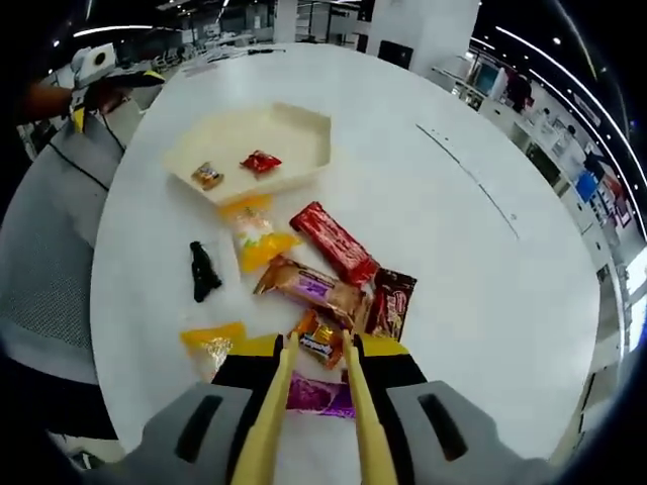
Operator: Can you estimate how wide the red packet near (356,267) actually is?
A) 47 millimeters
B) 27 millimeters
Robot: B
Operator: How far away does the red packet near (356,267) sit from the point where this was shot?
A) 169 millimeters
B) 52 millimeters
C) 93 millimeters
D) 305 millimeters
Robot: A
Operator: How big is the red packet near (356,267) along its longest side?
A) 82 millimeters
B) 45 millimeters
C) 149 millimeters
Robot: A
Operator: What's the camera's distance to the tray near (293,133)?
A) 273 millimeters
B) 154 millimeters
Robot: A
